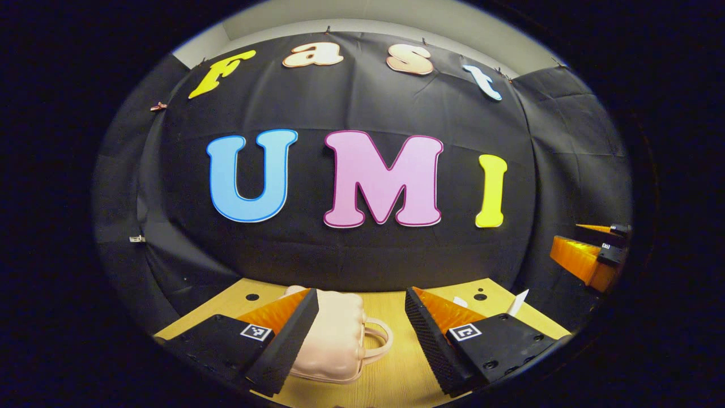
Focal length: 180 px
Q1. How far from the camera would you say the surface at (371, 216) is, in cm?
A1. The depth is 53.3 cm.

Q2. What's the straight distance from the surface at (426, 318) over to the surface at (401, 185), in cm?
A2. Close to 46.9 cm.

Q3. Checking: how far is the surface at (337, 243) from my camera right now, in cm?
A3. Its depth is about 53.7 cm.

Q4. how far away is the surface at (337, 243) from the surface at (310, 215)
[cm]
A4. Just about 12.5 cm.

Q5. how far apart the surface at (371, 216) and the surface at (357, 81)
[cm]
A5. Best guess: 51.9 cm.

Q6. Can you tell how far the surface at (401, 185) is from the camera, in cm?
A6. The surface at (401, 185) sits about 52.4 cm away.

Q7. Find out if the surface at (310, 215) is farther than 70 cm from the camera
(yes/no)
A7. no

